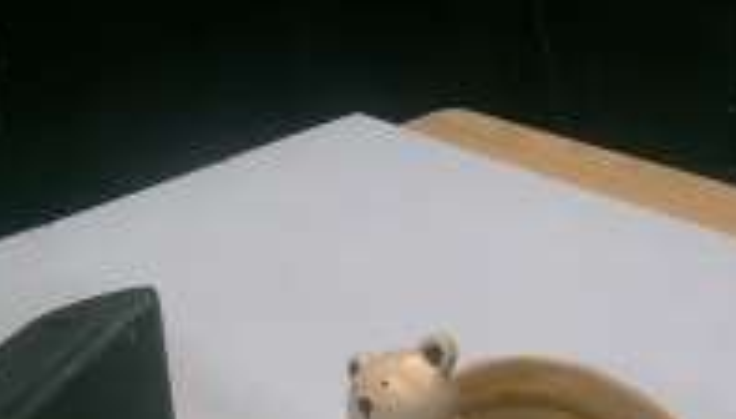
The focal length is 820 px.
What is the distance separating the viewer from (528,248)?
44.3 cm

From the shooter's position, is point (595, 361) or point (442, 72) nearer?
point (595, 361)

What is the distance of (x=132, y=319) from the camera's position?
0.272 feet

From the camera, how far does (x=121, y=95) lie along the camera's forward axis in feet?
3.620

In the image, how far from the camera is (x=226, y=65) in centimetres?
119.2

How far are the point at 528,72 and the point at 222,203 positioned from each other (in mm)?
1063

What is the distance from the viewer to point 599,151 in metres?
0.602

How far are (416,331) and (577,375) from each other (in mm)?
167

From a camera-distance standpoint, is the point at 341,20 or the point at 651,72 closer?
the point at 341,20

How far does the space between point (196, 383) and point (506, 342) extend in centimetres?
14.0

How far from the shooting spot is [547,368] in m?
0.226

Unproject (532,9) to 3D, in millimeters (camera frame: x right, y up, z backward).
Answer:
(297, 357, -1451)

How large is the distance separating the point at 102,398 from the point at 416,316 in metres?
0.324

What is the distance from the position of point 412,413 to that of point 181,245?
0.327m

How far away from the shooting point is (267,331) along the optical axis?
1.312ft

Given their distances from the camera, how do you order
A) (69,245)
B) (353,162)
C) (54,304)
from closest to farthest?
(54,304)
(69,245)
(353,162)

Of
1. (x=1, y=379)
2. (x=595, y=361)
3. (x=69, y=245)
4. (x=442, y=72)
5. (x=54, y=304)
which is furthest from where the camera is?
(x=442, y=72)

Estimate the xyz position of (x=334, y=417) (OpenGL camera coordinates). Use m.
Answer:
(-0.013, -0.086, -0.336)

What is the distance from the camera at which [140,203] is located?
0.548 metres

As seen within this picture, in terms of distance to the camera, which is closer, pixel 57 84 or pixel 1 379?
pixel 1 379

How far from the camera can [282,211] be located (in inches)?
20.39

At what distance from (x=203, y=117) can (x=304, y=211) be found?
0.709 metres

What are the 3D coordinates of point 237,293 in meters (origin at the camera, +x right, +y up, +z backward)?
(-0.066, -0.044, -0.434)
